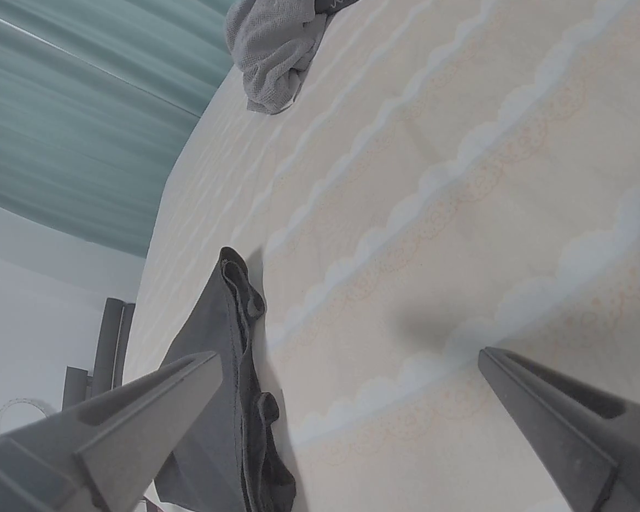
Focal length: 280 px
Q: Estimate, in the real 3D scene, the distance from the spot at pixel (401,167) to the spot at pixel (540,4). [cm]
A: 13.6 centimeters
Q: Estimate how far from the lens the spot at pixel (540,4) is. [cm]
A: 9.5 centimeters
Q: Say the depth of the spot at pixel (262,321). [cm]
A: 24.0 centimeters
